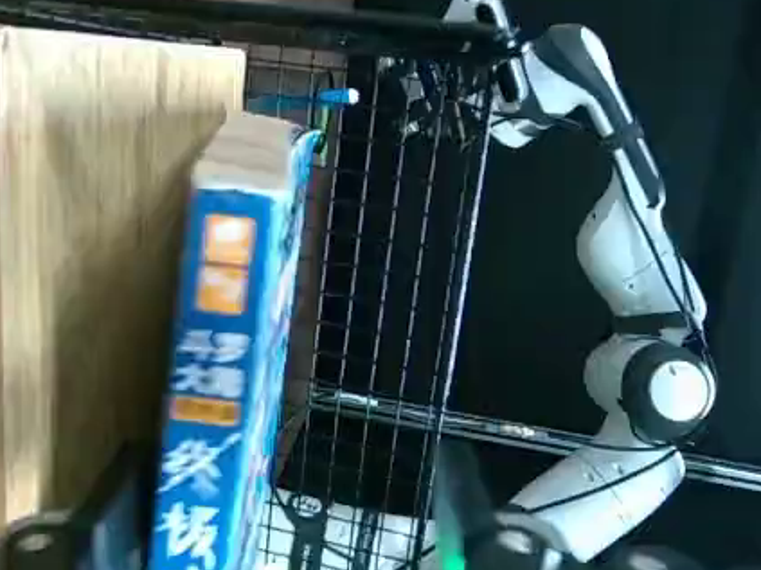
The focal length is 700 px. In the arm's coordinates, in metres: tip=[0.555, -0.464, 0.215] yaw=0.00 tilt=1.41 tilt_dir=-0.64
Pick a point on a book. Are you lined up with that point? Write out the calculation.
Book: at (249, 178)
Where the gripper would land, going straight down: (66, 423)
Gap right in the image: about 0.013 m
Gap up in the image: about 0.071 m
Image right, in the arm's axes = (cos(yaw), sin(yaw)) = (cos(0.00), sin(0.00)) = (1.000, 0.000)
Image up, in the arm's axes = (-sin(yaw), cos(yaw)) = (0.000, 1.000)
Move = gap right * image right + gap up * image up = 0.013 * (1.000, 0.000) + 0.071 * (0.000, 1.000) = (0.013, 0.071) m
Target = tip + move = (0.555, -0.464) + (0.013, 0.071) = (0.568, -0.393) m
Length of the move = sqrt(0.013^2 + 0.071^2) = 0.072 m
Lined up (within 0.02 m)? 0.072 >= 0.02, so no
